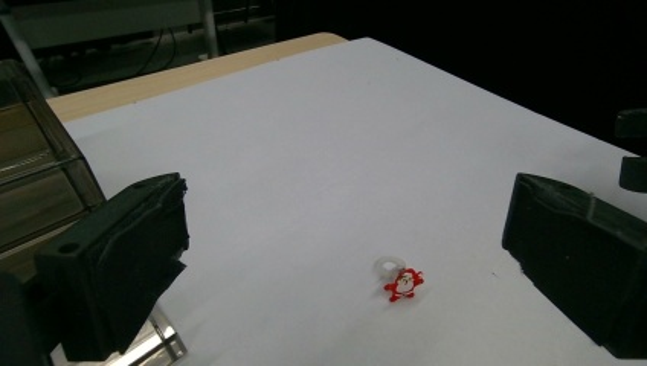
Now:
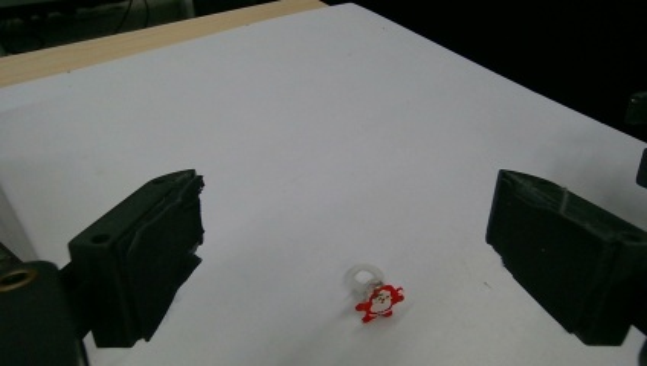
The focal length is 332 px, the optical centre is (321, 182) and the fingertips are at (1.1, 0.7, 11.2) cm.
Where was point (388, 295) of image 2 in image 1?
[410, 277]
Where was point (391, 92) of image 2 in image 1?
[405, 115]
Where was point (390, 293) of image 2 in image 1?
[412, 275]
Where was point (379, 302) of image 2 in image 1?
[403, 283]
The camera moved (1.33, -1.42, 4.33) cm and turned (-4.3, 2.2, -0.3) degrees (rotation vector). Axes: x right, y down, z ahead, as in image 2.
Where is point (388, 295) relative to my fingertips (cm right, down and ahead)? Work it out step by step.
In image 1: (410, 277)
Lens distortion: small
Corrected for the turn = (410, 277) rotated by (4.3, -2.2, 0.3) degrees = (395, 250)
Parallax in y = 250 − 295 = -45 px
Pixels from centre = 250 − 182 = 68 px
Depth = (focal length × move down − pixels from centre × move ahead) / parallax = (332 × (-1.42) − 68 × 4.33) / (-45) = (-471.44 − 294.44) / (-45) = -765.88 / (-45) = 17.0 cm
Right of the camera = (x − centre x) × depth / focal length = (388 − 321) × 17.0 / 332 = 3.4 cm
Down from the camera = (y − centre y) × depth / focal length = (295 − 182) × 17.0 / 332 = 5.8 cm
From the fingertips = (right, down, depth) − fingertips = (3.4, 5.8, 17.0) − (1.1, 0.7, 11.2) = (2.3, 5.1, 5.8) cm
Between the fingers? no
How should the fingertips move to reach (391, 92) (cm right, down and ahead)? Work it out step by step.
In image 1: (405, 115)
Lens distortion: small
Corrected for the turn = (405, 115) rotated by (4.3, -2.2, 0.3) degrees = (393, 90)
Parallax in x = 393 − 391 = 2 px, too small to triangulate
Estimated depth ≈ 34.8 cm
Right of the camera = (x − centre x) × depth / focal length = (391 − 321) × 34.8 / 332 = 7.3 cm
Down from the camera = (y − centre y) × depth / focal length = (92 − 182) × 34.8 / 332 = -9.4 cm
From the fingertips = (right, down, depth) − fingertips = (7.3, -9.4, 34.8) − (1.1, 0.7, 11.2) = (6.2, -10.1, 23.6) cm
Between the fingers? no
